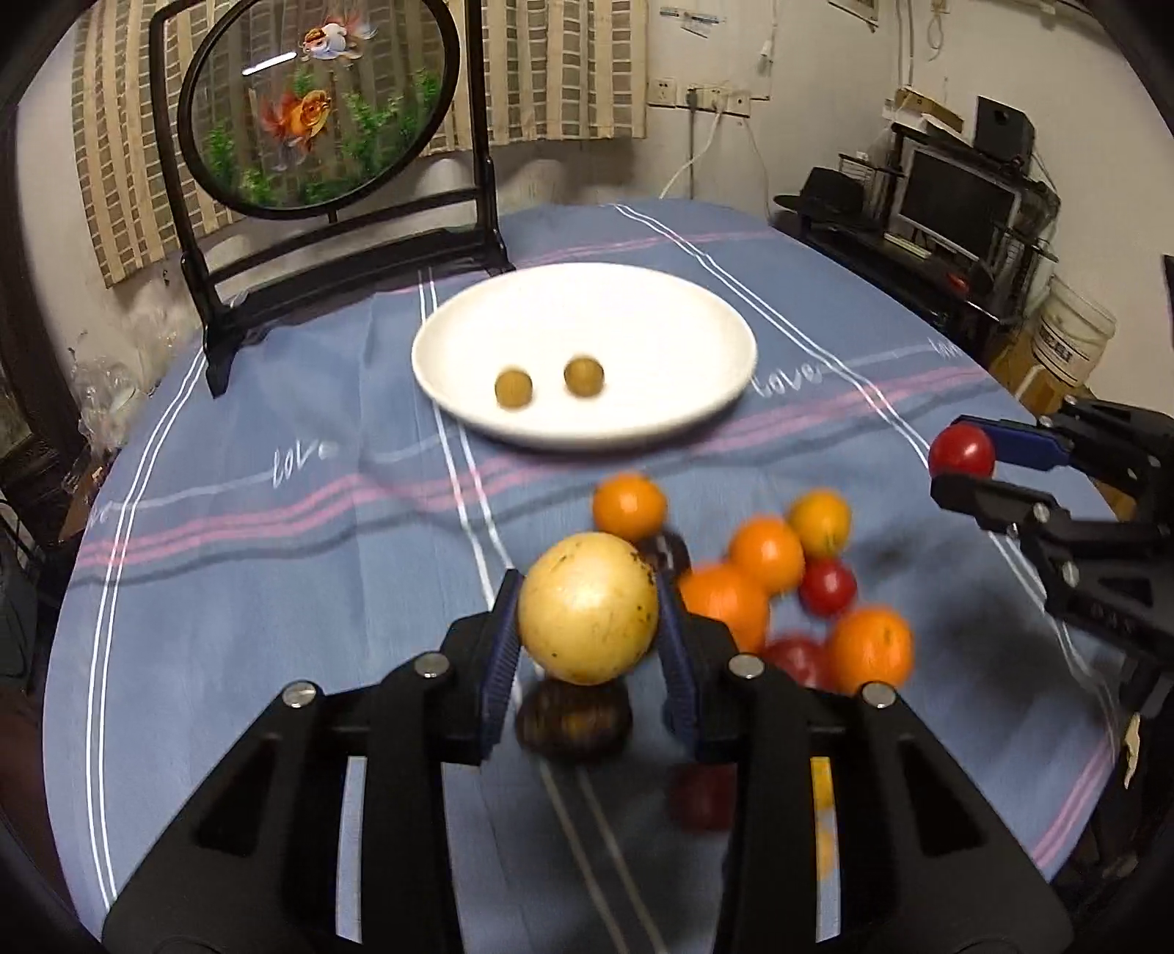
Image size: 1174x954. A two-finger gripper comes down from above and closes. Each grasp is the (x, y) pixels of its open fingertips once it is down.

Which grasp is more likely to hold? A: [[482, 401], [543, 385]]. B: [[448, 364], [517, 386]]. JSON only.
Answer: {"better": "A", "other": "finger_hits_object"}

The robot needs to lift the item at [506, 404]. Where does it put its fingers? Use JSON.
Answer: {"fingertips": [[482, 404], [550, 394]]}

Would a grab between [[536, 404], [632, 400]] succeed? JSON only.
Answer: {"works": false, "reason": "misses"}

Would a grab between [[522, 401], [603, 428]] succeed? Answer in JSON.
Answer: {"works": false, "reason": "misses"}

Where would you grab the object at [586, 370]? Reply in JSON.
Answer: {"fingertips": [[544, 381], [621, 379]]}

